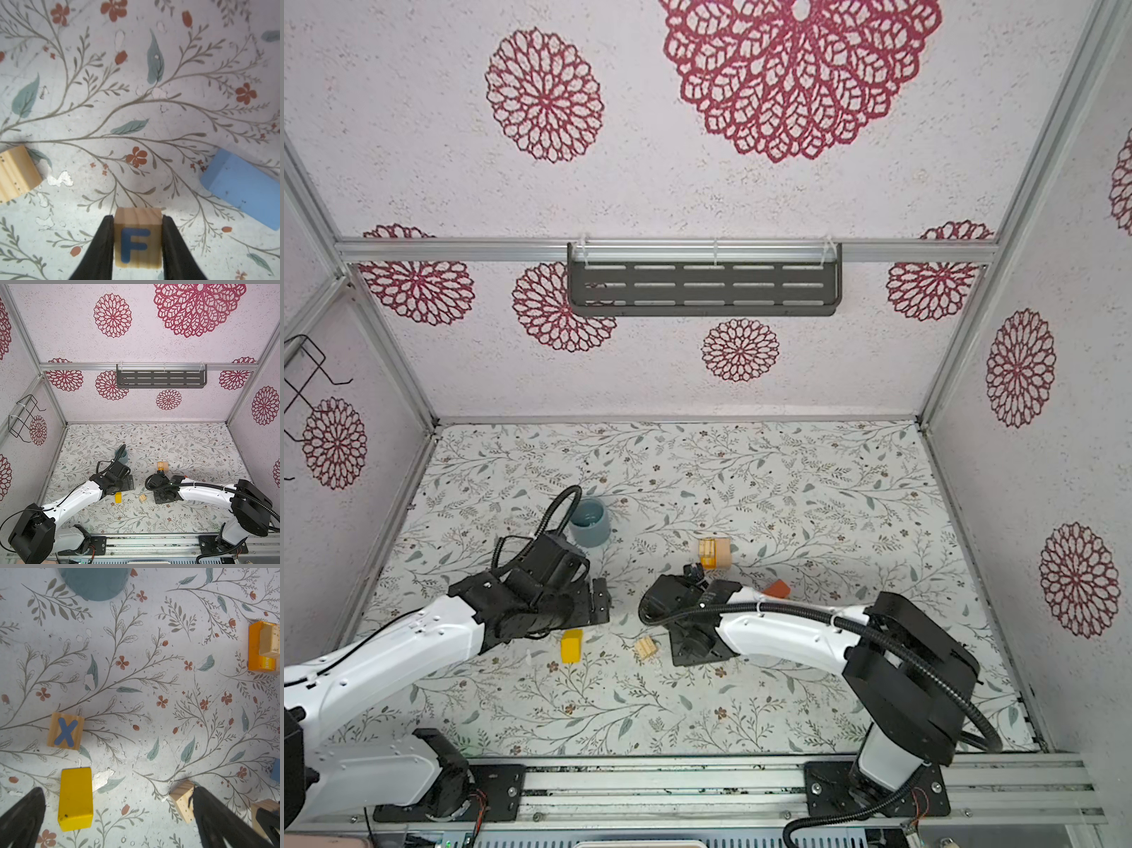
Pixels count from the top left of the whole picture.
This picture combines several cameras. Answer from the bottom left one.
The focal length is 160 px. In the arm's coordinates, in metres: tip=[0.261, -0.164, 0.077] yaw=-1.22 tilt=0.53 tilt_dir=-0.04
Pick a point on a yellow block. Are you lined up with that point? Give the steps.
Yellow block: pixel (75, 798)
Spot straight below the gripper: (103, 758)
Error right in the image ~ -0.027 m
Error up in the image ~ -0.026 m
Image right, in the arm's axes = (cos(yaw), sin(yaw)) = (cos(-1.22), sin(-1.22)) = (0.344, -0.939)
Image up, in the arm's axes = (-sin(yaw), cos(yaw)) = (0.939, 0.344)
Move = error right * image right + error up * image up = -0.027 * (0.344, -0.939) + (-0.026) * (0.939, 0.344) = (-0.034, 0.016) m
Goal = tip + move = (0.261, -0.164) + (-0.034, 0.016) = (0.227, -0.148) m
Distance to move = sqrt((-0.034)**2 + 0.016**2) = 0.038 m
Lined up (within 0.02 m)? 0.038 >= 0.02, so no
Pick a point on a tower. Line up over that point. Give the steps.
Tower: pixel (269, 648)
Spot straight below the gripper: (103, 758)
Error right in the image ~ 0.197 m
Error up in the image ~ 0.119 m
Image right, in the arm's axes = (cos(yaw), sin(yaw)) = (cos(-1.22), sin(-1.22)) = (0.344, -0.939)
Image up, in the arm's axes = (-sin(yaw), cos(yaw)) = (0.939, 0.344)
Move = error right * image right + error up * image up = 0.197 * (0.344, -0.939) + 0.119 * (0.939, 0.344) = (0.180, -0.144) m
Goal = tip + move = (0.261, -0.164) + (0.180, -0.144) = (0.441, -0.308) m
Distance to move = sqrt(0.180**2 + (-0.144)**2) = 0.231 m
Lined up to begin with (within 0.02 m)? 0.231 >= 0.02, so no
